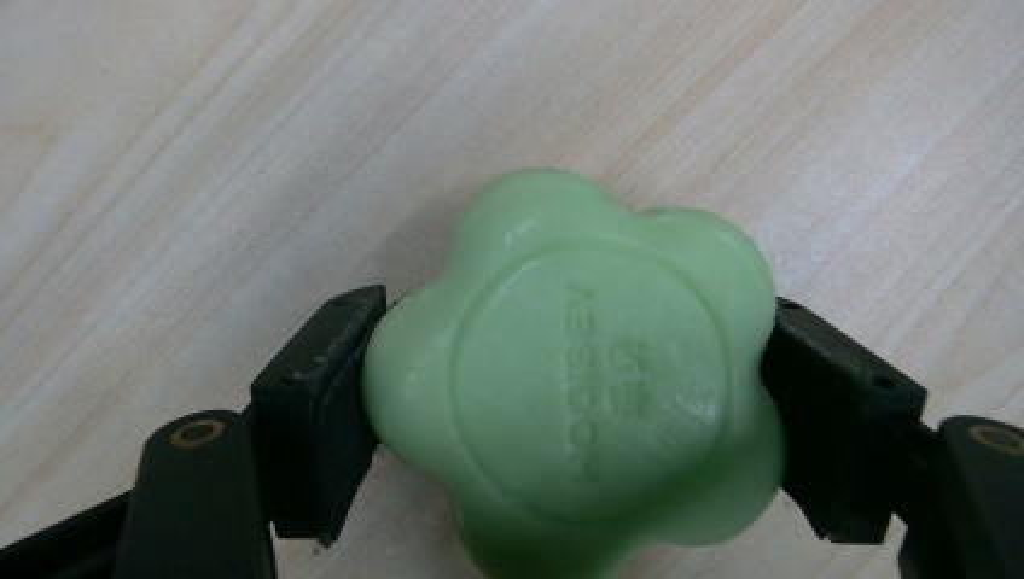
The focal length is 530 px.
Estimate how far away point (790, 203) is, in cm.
10.9
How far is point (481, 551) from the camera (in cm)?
7.5
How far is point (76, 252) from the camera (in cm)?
10.8
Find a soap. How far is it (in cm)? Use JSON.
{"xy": [563, 392], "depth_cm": 7.1}
